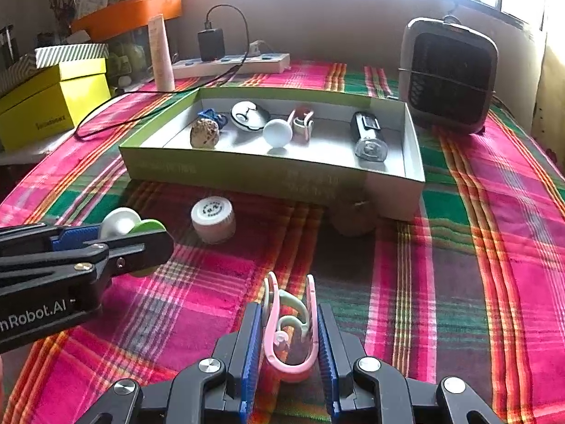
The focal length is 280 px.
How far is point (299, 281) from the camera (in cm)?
15.6
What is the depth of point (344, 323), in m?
0.14
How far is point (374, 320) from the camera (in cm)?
13.8
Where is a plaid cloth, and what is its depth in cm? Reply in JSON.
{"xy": [500, 287], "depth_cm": 14.3}
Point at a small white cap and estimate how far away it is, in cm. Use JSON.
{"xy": [214, 221], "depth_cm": 16.5}
